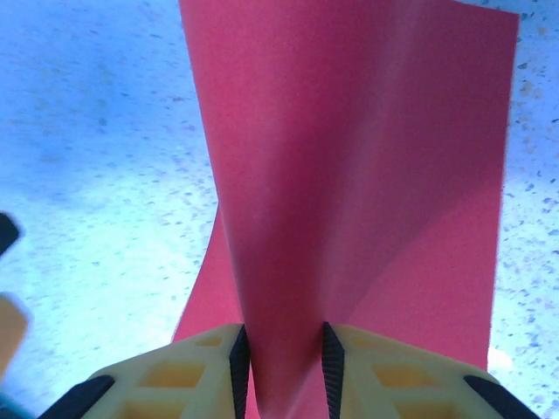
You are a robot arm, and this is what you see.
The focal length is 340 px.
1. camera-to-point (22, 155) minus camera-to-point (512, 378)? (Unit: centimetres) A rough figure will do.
11
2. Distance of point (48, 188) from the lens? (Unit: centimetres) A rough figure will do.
26
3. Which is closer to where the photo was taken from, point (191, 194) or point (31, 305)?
point (191, 194)
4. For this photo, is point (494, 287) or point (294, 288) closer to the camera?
point (294, 288)
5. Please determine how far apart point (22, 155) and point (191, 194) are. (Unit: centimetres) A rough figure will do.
16
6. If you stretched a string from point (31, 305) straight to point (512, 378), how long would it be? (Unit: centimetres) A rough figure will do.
36
